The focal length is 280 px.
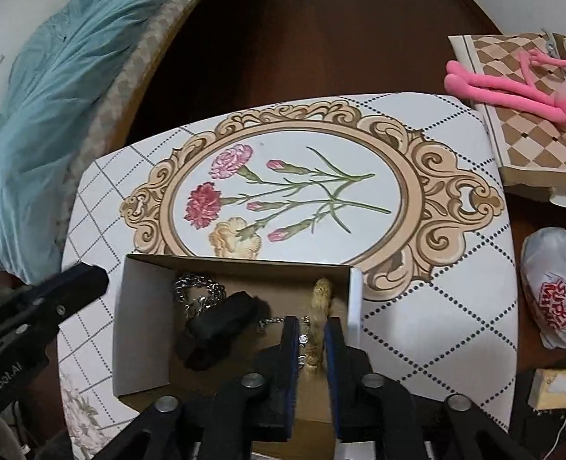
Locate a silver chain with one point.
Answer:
(197, 290)

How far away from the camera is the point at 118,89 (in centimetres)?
47.0

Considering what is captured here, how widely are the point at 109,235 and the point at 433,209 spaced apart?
0.362m

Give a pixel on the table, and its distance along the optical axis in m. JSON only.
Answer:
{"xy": [450, 236], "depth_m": 0.193}

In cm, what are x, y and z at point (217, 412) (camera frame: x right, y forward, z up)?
(-1.8, 5.9, -4.5)

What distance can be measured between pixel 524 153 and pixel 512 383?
472mm

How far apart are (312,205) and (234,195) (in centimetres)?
7.7

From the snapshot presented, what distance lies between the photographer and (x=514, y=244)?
1.714 ft

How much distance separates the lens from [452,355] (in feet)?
0.547

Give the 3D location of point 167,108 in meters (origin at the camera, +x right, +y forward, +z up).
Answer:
(-0.503, 1.057, 0.524)

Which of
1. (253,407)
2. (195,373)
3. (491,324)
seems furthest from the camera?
(195,373)

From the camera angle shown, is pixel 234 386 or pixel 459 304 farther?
pixel 459 304

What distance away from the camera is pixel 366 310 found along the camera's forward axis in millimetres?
198

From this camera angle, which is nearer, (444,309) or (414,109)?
(444,309)

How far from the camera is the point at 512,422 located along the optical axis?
378 mm

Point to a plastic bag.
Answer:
[563, 290]

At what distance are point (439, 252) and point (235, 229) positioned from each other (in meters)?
0.175

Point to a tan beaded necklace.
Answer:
(320, 304)

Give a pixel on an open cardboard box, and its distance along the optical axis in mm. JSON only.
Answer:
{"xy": [143, 322], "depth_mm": 209}

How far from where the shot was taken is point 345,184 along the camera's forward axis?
23.3 centimetres

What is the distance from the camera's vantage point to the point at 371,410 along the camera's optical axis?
62 mm

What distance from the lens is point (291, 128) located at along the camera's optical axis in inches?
10.55

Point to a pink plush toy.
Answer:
(554, 81)
